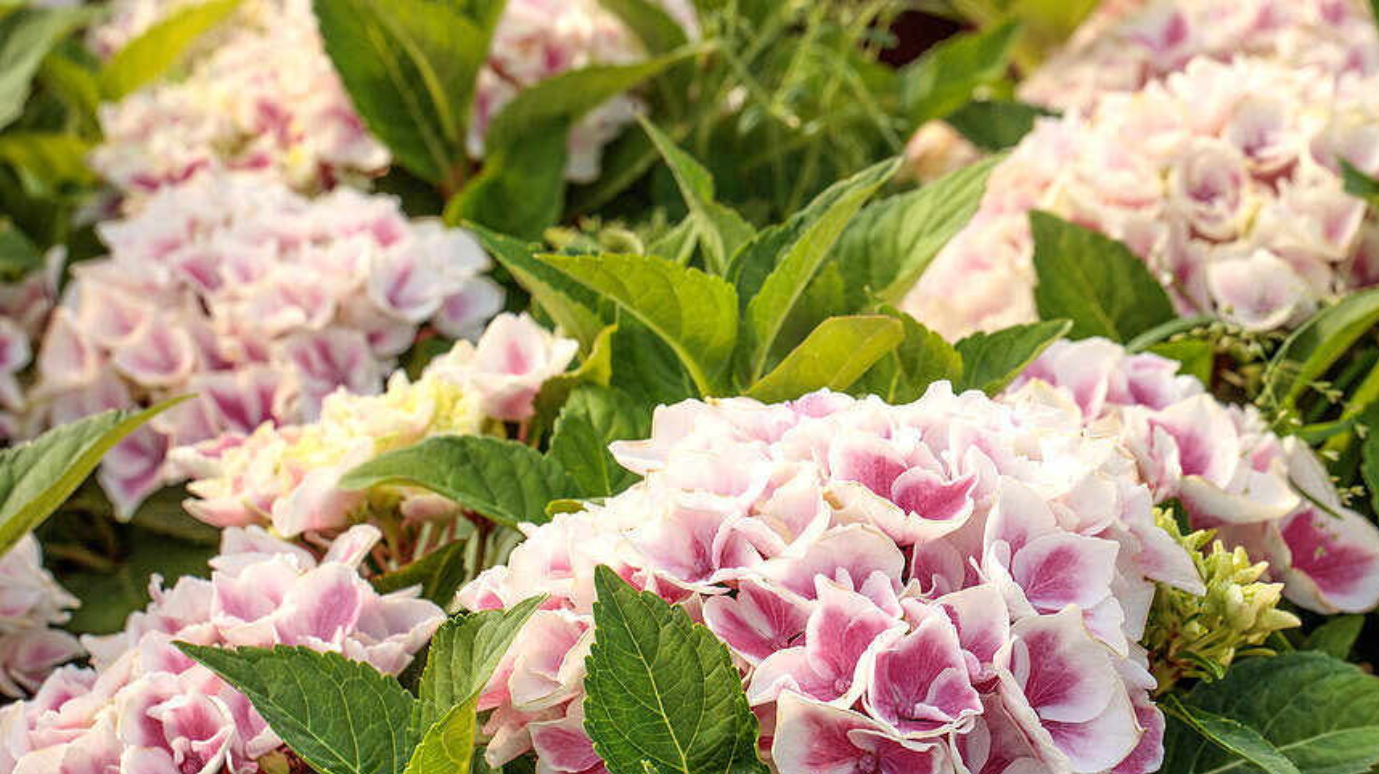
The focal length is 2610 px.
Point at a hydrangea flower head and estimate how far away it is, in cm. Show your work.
Pixel: (876, 601)
Opposite edges: (466, 585), (1199, 591)
Apparent span = √((1199 − 466)² + (591 − 585)²) = 733 px
Physical span ≈ 17.6 cm
Distance = focal length × physical span ÷ apparent span = 2610 × 17.6 ÷ 733 = 62.7 cm
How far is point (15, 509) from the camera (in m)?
0.741
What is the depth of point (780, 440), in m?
0.652
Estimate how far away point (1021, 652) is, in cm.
61.5
